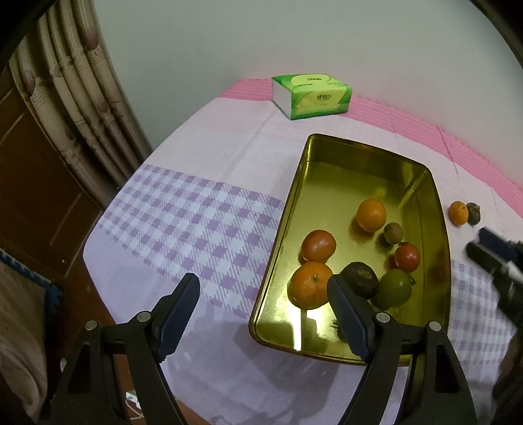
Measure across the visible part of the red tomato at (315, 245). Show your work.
Real span: about 3.3 cm
Opposite edges: (301, 245), (336, 247)
Span in the image = sqrt((336 - 301)^2 + (247 - 245)^2) = 35 px
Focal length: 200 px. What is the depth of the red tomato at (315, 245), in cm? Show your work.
Distance = focal length * real span / span in the image = 200 * 3.3 / 35 = 18.9 cm
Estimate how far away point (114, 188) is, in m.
0.852
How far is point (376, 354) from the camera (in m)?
0.050
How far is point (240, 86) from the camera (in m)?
0.440
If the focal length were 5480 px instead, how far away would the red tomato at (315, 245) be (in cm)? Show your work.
Distance = focal length * real span / span in the image = 5480 * 3.3 / 35 = 516.7 cm
